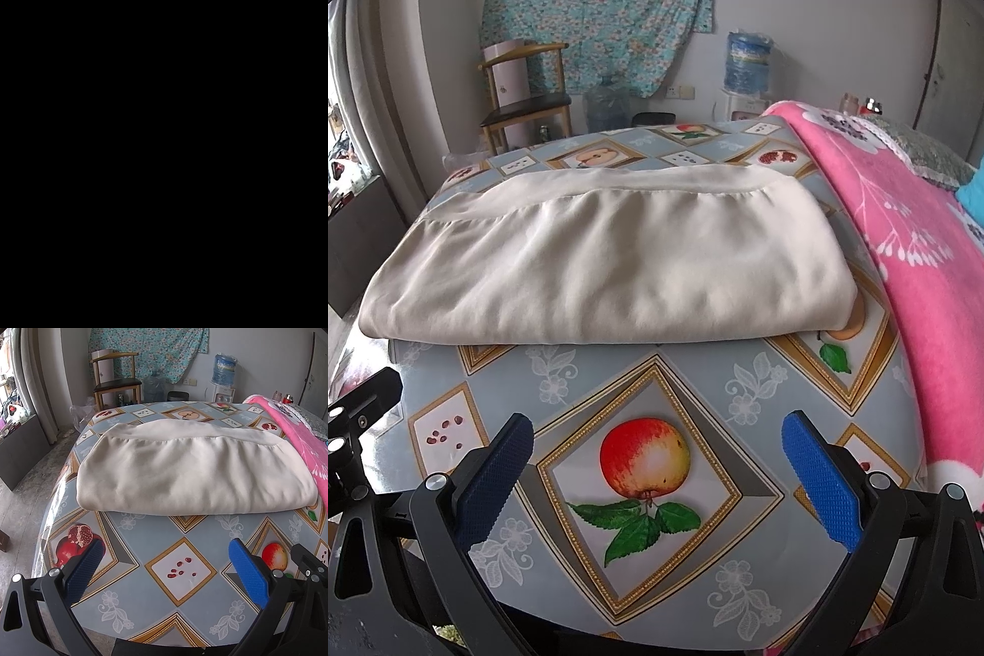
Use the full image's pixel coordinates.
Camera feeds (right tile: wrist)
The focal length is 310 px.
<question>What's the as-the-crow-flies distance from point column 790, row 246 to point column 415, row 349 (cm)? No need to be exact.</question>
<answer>About 36 cm.</answer>
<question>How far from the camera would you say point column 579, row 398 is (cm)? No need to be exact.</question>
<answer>About 20 cm.</answer>
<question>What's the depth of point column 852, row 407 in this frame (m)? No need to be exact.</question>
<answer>About 0.18 m.</answer>
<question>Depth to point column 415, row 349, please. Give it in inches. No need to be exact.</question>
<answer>About 9 in.</answer>
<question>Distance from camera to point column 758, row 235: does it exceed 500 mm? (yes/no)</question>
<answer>No.</answer>
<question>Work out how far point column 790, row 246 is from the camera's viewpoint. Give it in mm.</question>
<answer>About 249 mm.</answer>
